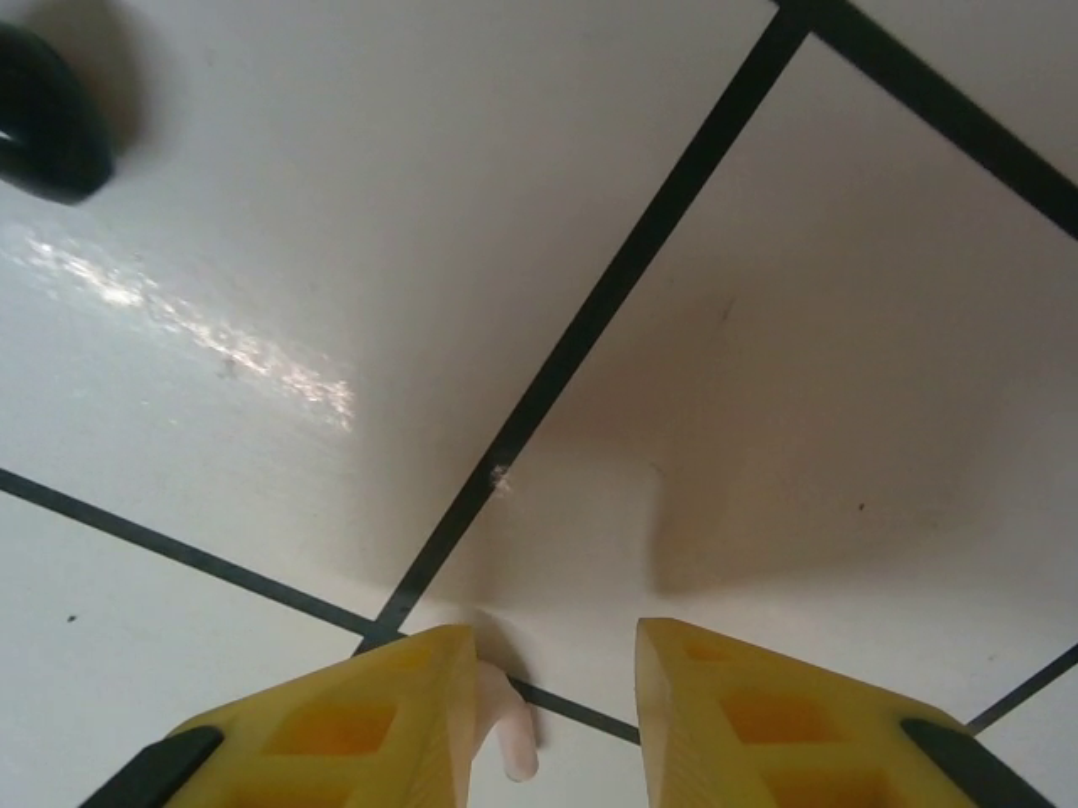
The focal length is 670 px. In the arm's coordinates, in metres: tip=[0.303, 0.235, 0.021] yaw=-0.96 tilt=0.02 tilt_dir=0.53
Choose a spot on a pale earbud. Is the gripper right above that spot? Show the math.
Pale earbud: at (502, 726)
Where the gripper would land: (552, 605)
Offset right in the image ≈ -0.009 m
Offset up in the image ≈ -0.023 m
Image right, in the arm's axes = (cos(yaw), sin(yaw)) = (cos(-0.96), sin(-0.96)) = (0.574, -0.819)
Image up, in the arm's axes = (-sin(yaw), cos(yaw)) = (0.819, 0.574)
Move = offset right × image right + offset up × image up = -0.009 × (0.574, -0.819) + (-0.023) × (0.819, 0.574) = (-0.024, -0.006) m
Goal = tip + move = (0.303, 0.235) + (-0.024, -0.006) = (0.279, 0.229) m
Distance to move = √((-0.024)² + (-0.006)²) = 0.025 m
Lined up (within 0.02 m)? 0.025 ≥ 0.02, so no
